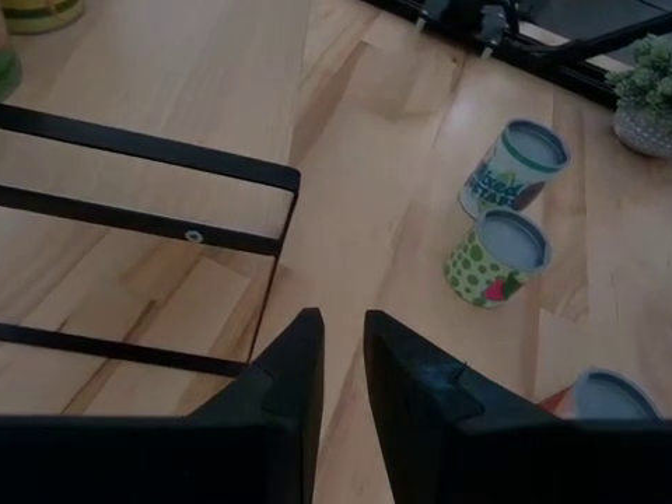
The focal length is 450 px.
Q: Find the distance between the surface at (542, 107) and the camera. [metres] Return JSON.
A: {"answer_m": 0.645}
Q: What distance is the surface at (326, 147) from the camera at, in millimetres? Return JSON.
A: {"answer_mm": 465}
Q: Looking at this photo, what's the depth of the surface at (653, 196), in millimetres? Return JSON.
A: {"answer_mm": 580}
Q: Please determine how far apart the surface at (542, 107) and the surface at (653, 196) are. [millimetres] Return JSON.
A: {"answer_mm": 182}
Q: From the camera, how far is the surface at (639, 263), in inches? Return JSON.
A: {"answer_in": 19.3}
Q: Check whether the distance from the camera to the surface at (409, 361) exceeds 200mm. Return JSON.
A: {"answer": false}
